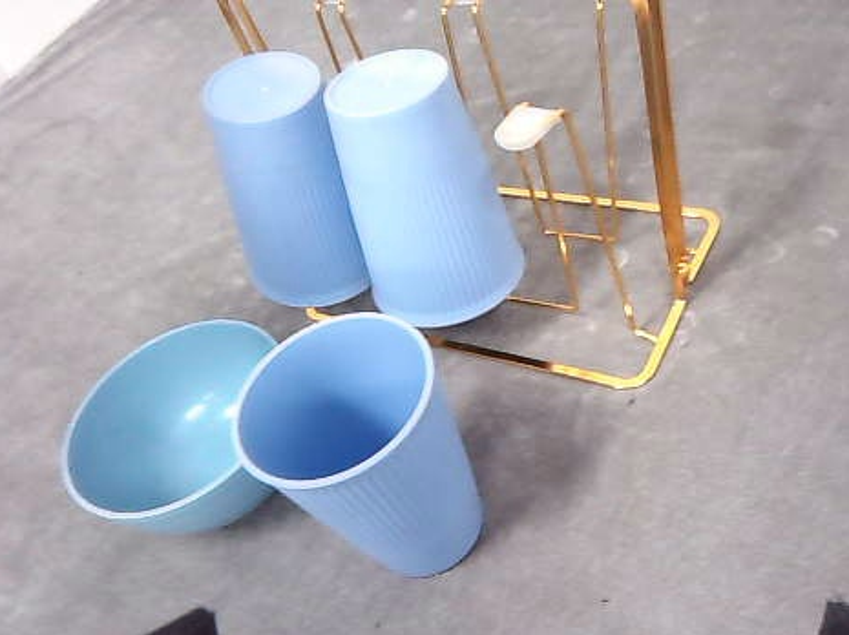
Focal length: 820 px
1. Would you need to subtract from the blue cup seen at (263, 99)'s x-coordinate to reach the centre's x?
no
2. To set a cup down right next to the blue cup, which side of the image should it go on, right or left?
left
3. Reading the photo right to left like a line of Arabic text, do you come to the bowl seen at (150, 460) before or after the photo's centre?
after
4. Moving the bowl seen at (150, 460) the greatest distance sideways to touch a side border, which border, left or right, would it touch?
right
